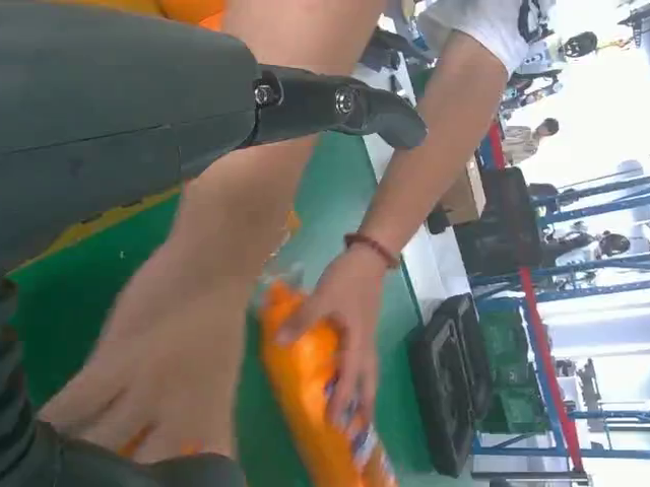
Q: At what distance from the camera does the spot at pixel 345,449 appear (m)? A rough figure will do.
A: Depth: 0.39 meters.
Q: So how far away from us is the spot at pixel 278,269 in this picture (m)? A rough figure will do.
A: It's roughly 0.46 meters from the lens.
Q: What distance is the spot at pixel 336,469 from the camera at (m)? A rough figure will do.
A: It's about 0.39 meters away.
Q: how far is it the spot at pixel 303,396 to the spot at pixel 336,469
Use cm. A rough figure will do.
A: Roughly 8 centimeters in a straight line.
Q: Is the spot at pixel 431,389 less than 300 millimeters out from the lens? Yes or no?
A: no
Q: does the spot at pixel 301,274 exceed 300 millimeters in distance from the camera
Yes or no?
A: yes
